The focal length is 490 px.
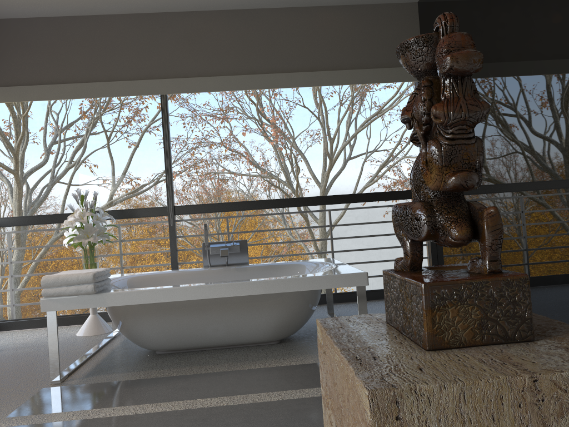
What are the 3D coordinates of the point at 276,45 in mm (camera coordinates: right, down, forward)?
(-75, -1630, 4940)

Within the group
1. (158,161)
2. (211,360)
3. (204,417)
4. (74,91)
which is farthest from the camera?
(158,161)

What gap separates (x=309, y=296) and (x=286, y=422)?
128 centimetres

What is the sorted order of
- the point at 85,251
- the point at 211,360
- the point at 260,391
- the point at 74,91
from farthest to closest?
1. the point at 74,91
2. the point at 85,251
3. the point at 211,360
4. the point at 260,391

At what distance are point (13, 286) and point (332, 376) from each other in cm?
960

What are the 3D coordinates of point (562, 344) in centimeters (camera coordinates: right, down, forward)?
(29, 14, 51)

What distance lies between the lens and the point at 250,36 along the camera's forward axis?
4927 millimetres

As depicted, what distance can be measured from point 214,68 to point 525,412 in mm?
4818

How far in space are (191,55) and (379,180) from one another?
3213 mm

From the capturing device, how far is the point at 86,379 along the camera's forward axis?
292 centimetres

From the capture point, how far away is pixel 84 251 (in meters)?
4.28

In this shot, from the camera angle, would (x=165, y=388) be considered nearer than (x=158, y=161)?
Yes

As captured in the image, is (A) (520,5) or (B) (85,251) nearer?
(A) (520,5)

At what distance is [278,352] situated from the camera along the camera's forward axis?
3225mm

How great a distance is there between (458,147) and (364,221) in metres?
6.28

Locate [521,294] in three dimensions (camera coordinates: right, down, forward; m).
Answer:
(0.26, 0.09, 0.53)

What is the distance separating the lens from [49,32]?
4.79m

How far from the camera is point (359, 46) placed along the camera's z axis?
16.4ft

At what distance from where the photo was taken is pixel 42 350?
376cm

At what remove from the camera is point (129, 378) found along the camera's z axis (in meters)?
2.88

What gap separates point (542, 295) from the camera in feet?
10.6

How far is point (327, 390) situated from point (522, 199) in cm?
315

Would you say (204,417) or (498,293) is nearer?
(498,293)
